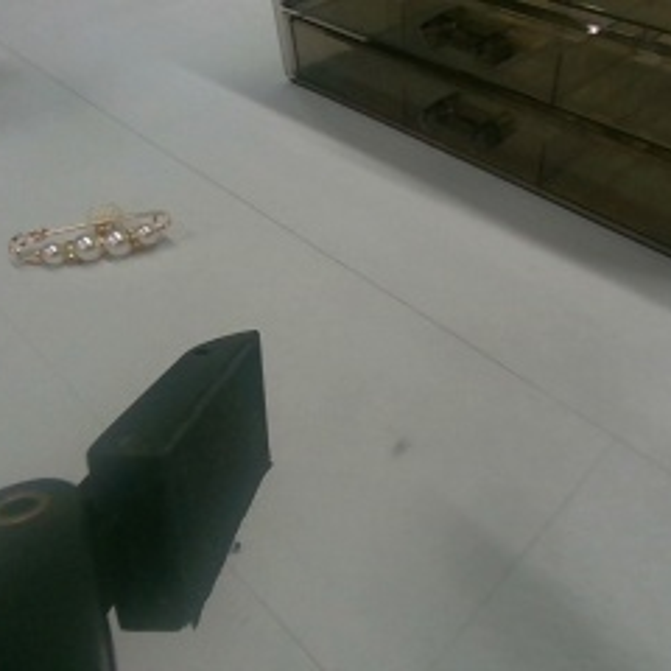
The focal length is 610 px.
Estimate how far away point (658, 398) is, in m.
0.175
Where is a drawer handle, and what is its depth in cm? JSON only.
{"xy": [454, 116], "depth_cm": 24.5}
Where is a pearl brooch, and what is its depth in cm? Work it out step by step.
Position in the image: (116, 233)
Endpoints: (9, 248), (171, 221)
Size in the image = √((171 − 9)² + (248 − 221)²) = 164 px
Real size ≈ 5.8 cm
Distance = focal length × real size / size in the image = 610 × 5.8 / 164 = 21.6 cm
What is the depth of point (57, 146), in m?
0.269
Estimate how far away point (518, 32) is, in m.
0.206
